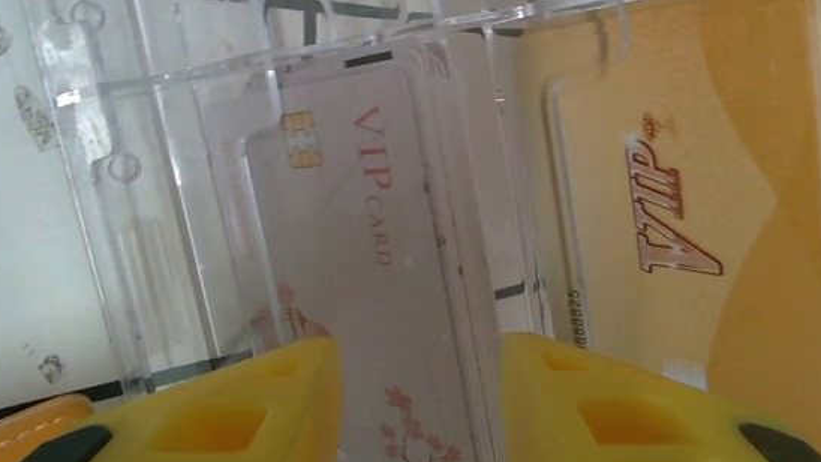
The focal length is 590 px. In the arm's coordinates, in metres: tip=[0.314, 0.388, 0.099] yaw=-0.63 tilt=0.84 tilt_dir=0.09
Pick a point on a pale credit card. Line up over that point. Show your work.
Pale credit card: at (364, 278)
Spot straight below the gripper: (268, 312)
Error right in the image ≈ 0.007 m
Error up in the image ≈ 0.011 m
Image right, in the arm's axes = (cos(yaw), sin(yaw)) = (cos(-0.63), sin(-0.63)) = (0.808, -0.589)
Image up, in the arm's axes = (-sin(yaw), cos(yaw)) = (0.589, 0.808)
Move = error right · image right + error up · image up = 0.007 · (0.808, -0.589) + 0.011 · (0.589, 0.808) = (0.012, 0.005) m
Target = tip + move = (0.314, 0.388) + (0.012, 0.005) = (0.326, 0.393) m
Length of the move = √(0.012² + 0.005²) = 0.013 m
Already lined up (within 0.02 m)? 0.013 < 0.02, so yes
